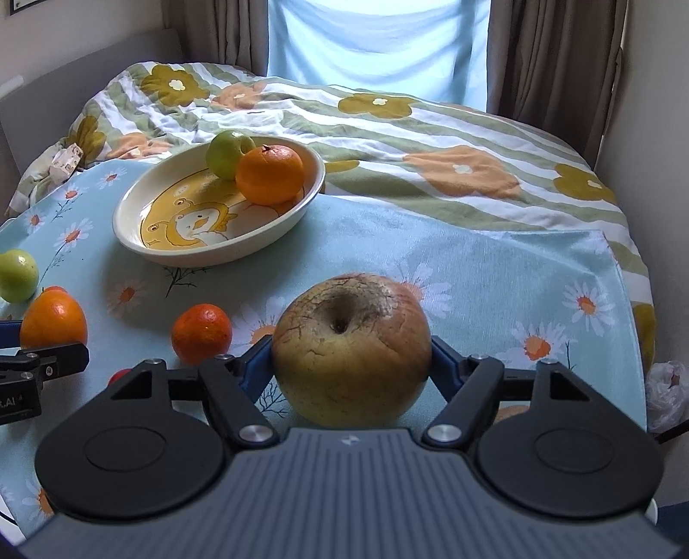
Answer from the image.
> Where in the image do you see the wrinkled yellow-brown apple, and how far from the camera (in inches)? Not visible? Then just say not visible.
column 351, row 348, 4 inches
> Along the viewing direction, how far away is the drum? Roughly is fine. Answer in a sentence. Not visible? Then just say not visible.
not visible
